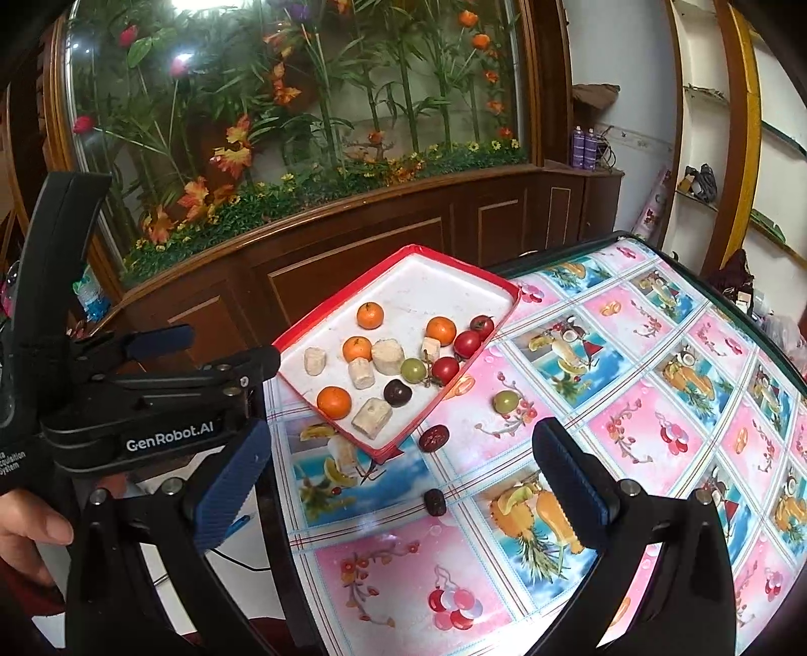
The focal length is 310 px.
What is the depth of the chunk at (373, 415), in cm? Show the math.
Actual size ≈ 3.7 cm
Endpoints: (360, 432), (385, 401)
Size in the image = √((385 - 360)² + (432 - 401)²) = 40 px
Distance from the camera = focal length × actual size / size in the image = 310 × 3.7 / 40 = 28.7 cm
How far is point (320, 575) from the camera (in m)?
0.186
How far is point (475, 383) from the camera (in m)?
0.331
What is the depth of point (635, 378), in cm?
29.6
